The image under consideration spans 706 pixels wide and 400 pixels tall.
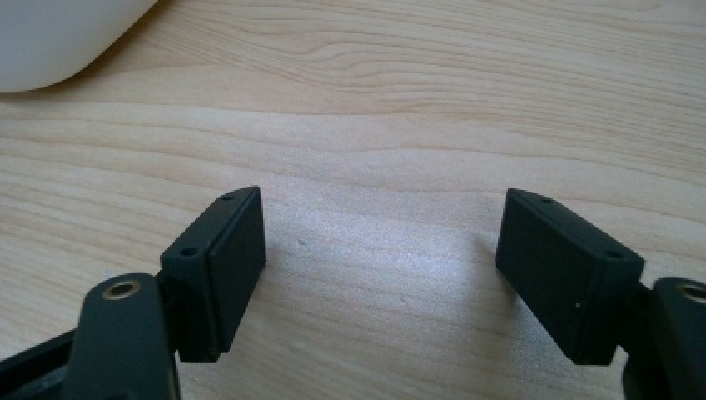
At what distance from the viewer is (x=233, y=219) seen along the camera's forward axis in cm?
7.5

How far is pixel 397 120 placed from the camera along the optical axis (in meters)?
0.127

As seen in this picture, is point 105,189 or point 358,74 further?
point 358,74

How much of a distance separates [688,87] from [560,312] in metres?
0.126

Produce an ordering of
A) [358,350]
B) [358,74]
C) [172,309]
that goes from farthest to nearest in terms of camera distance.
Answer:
[358,74] > [358,350] > [172,309]

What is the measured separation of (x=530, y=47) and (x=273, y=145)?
109 millimetres

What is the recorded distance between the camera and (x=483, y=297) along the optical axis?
3.94 inches

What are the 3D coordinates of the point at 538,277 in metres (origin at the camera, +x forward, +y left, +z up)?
(0.076, -0.039, -0.016)

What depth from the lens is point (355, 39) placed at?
0.146 metres

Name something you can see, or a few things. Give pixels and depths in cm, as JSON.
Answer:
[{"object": "bare counter", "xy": [433, 100], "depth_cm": 13.1}]

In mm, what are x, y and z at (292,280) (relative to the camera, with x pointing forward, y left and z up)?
(102, 17, -23)

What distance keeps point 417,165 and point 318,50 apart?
64mm

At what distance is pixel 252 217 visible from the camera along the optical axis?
84mm

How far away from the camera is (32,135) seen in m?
0.126

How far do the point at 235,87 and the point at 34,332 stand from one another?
0.316 ft

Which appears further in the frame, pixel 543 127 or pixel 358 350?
pixel 543 127

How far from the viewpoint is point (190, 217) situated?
0.112 meters

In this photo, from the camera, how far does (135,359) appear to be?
46 mm
